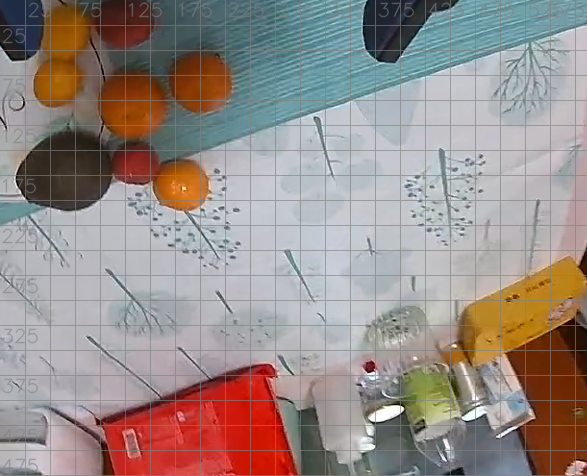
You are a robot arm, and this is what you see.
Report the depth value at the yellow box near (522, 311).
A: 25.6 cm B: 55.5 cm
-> B
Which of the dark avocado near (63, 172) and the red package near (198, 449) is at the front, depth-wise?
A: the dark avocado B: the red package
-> A
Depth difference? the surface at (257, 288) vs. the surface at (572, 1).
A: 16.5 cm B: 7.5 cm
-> A
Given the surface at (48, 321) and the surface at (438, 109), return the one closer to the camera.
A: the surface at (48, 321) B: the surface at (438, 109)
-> B
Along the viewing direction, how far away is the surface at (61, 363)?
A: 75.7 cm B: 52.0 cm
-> B
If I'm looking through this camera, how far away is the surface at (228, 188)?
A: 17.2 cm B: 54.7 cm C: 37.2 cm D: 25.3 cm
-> C
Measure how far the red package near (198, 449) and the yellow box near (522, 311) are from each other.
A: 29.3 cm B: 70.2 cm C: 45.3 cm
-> C
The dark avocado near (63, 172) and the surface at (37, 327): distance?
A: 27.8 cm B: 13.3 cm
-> A
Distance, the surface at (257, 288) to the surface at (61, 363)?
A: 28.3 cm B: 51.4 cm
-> A
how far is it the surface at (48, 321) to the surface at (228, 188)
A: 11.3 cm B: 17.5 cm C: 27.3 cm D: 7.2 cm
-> C
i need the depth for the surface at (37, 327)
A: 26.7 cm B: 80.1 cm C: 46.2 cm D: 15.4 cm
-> C
